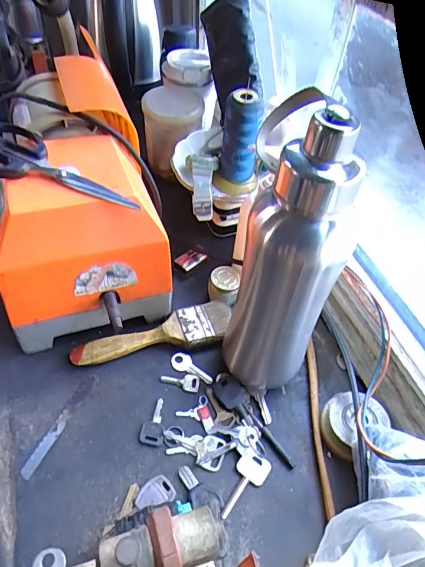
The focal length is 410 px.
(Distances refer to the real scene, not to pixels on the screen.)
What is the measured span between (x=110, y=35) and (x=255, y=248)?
1.209 feet

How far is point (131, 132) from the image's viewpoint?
501mm

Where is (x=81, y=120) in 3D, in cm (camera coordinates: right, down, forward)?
(-13.5, -16.8, 42.5)

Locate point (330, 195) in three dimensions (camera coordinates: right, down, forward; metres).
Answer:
(0.076, -0.057, 0.267)

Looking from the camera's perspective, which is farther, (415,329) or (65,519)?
(415,329)

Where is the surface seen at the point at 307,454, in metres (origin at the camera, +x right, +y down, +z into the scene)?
(0.090, 0.162, 0.390)

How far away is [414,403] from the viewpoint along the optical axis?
0.38 meters

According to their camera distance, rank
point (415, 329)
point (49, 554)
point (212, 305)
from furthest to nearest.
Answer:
point (212, 305) > point (415, 329) > point (49, 554)

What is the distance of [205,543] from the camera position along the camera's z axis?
0.756 feet

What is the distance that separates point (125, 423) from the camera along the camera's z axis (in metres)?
0.39

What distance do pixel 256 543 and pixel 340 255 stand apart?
0.806 ft

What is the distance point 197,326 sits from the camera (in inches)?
17.73

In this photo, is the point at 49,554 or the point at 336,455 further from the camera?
the point at 336,455

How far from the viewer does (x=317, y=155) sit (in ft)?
0.84

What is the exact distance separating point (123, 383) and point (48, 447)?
0.09 metres

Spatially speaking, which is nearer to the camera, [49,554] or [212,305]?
[49,554]

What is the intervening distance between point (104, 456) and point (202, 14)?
59.2cm

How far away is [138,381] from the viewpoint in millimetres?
419

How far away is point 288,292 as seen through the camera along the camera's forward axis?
0.33m

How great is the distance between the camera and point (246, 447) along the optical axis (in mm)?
385

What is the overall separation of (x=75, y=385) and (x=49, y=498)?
0.10 metres

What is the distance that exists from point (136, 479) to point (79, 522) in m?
0.05

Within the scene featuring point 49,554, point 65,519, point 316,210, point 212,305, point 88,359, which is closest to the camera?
point 49,554
